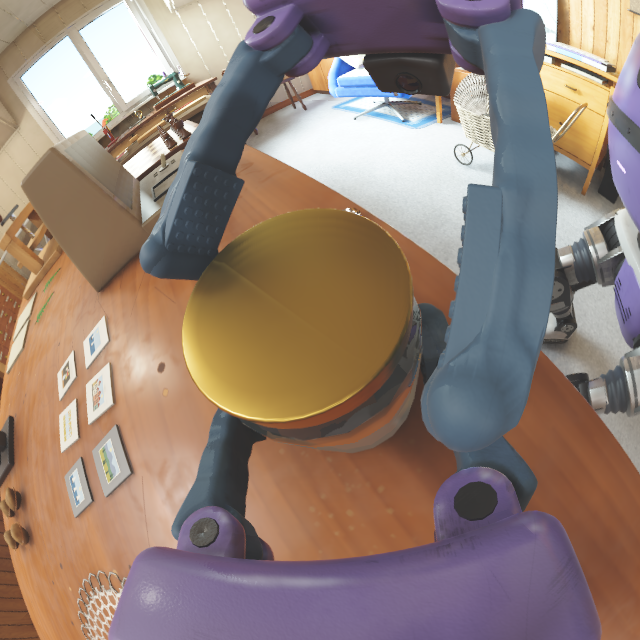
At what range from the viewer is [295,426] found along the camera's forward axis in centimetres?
6.0

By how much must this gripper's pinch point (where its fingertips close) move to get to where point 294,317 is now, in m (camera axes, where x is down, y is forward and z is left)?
(-0.018, -0.067, 0.014)

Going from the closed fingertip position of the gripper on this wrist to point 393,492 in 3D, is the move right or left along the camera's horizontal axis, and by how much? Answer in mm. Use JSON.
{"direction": "right", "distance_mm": 30}

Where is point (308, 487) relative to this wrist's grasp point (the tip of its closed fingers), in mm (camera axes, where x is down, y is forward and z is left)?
(74, 0, 14)

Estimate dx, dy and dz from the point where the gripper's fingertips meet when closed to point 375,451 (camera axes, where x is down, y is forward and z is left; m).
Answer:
(0.052, 0.001, -0.022)

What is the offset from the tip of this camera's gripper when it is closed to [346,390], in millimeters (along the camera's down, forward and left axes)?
(-3, -79, 2)

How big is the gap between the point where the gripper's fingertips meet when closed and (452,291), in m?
0.09

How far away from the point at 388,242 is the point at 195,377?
0.06 meters

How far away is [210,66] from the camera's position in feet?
6.06

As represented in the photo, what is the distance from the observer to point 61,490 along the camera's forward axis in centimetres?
17.1

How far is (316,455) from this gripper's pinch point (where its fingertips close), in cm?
5.9

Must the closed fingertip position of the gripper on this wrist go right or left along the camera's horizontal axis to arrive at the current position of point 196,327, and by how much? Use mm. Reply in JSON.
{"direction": "left", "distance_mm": 43}

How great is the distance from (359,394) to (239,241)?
63 mm

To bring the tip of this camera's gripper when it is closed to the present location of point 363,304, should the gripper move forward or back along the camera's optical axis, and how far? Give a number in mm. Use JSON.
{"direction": "back", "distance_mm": 71}

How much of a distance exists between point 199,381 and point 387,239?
0.06 m

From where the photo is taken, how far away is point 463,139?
144.5 cm

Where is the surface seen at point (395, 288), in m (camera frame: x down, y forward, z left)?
(-0.007, 0.063, -0.018)

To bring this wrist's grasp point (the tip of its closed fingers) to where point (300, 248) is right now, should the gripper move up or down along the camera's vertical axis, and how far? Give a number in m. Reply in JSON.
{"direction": "up", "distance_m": 0.038}

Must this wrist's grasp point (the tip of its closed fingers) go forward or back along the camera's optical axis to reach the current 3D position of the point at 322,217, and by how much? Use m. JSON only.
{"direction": "back", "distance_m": 0.052}

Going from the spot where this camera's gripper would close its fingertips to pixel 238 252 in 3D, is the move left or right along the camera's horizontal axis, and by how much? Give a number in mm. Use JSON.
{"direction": "left", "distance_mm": 34}
